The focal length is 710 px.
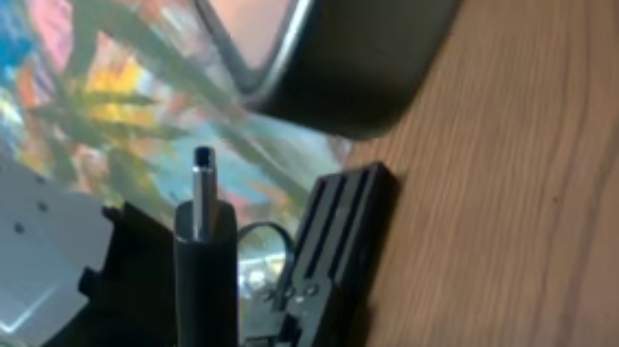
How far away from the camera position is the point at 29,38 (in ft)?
3.815

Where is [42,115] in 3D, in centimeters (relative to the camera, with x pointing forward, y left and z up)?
(133.4, 52.3, 11.4)

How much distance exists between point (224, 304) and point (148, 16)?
39.64 inches

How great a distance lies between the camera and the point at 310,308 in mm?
446

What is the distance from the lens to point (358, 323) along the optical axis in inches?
17.89

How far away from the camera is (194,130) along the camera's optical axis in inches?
47.37

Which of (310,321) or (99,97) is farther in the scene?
(99,97)

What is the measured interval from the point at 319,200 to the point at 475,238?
13.4 centimetres

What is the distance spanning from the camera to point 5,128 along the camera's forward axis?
1425mm

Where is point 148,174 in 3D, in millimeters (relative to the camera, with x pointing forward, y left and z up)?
(1367, 317, -2)

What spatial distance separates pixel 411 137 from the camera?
1.797 ft

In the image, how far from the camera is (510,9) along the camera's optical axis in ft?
1.884

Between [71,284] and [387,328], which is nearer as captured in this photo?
[71,284]

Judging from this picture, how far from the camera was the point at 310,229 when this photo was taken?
51.9 cm

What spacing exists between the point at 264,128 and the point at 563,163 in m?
0.740

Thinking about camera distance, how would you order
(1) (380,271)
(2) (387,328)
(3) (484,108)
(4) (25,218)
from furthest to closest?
(3) (484,108)
(1) (380,271)
(2) (387,328)
(4) (25,218)

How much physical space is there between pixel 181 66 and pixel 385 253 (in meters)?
0.698

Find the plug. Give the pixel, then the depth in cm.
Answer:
[200, 269], 8.3 cm
